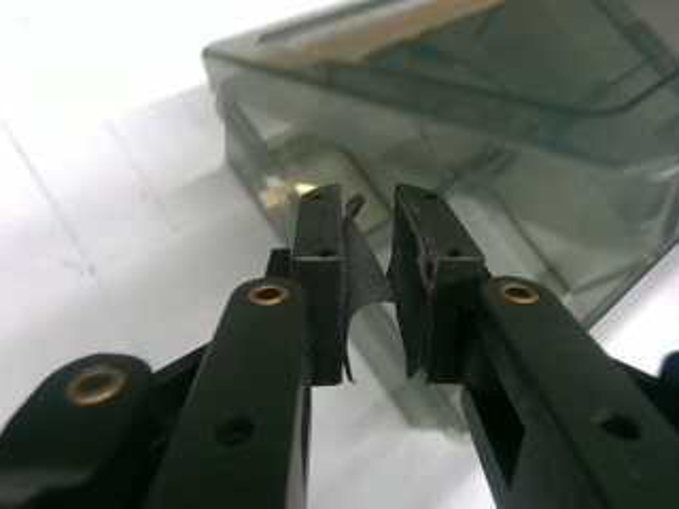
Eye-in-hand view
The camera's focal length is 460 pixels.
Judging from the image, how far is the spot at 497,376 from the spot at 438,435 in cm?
9.9 centimeters
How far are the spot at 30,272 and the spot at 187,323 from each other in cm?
5.2 centimeters
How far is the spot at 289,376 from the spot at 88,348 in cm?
11.2 centimeters
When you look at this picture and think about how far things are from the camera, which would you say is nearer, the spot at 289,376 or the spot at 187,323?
the spot at 289,376
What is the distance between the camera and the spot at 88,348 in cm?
14.5 centimeters
